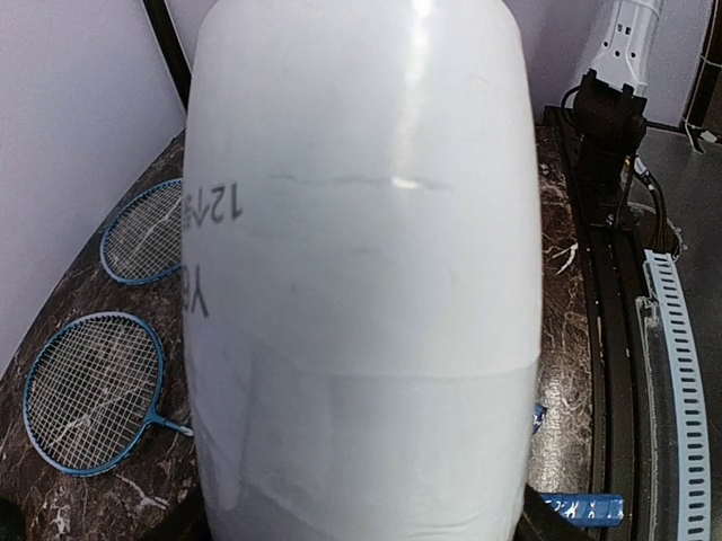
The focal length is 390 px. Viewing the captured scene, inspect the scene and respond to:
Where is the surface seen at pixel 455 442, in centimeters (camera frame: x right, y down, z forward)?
(1.4, 2.2, 4.6)

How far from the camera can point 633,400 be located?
267 millimetres

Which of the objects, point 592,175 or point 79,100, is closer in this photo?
point 592,175

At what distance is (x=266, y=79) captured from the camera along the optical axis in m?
0.045

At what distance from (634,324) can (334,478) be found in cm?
38.6

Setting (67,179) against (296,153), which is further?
(67,179)

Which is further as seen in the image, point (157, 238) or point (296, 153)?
point (157, 238)

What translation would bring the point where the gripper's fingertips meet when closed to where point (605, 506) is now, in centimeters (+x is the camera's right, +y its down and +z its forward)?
(16.6, 10.2, 9.3)

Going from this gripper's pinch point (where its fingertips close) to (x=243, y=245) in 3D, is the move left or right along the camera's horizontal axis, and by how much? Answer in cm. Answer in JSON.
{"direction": "left", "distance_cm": 1.6}

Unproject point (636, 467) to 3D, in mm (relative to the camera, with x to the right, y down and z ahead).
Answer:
(236, 161, 230)

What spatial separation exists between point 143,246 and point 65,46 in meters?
0.384

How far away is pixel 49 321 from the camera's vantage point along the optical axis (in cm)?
43.8

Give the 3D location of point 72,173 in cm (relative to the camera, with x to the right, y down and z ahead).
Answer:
(-46.9, -16.6, 52.0)

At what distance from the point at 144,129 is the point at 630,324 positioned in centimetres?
84.3

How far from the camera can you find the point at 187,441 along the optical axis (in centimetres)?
31.1

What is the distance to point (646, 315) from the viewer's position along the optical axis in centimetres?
31.0

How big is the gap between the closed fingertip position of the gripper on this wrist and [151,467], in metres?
0.307

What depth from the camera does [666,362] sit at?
0.275 m

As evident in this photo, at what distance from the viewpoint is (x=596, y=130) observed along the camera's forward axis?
0.353 m

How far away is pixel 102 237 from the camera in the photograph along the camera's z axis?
1.765ft

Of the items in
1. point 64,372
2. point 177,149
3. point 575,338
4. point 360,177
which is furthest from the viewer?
point 177,149

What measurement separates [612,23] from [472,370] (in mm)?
443

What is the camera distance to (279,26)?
0.042m

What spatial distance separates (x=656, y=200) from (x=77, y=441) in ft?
2.440

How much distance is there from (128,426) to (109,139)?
524 millimetres

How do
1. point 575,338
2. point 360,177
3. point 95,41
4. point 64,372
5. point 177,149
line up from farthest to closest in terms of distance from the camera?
point 177,149, point 95,41, point 64,372, point 575,338, point 360,177

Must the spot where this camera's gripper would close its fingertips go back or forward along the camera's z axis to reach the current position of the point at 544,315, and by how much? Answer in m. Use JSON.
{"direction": "forward", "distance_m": 0.247}
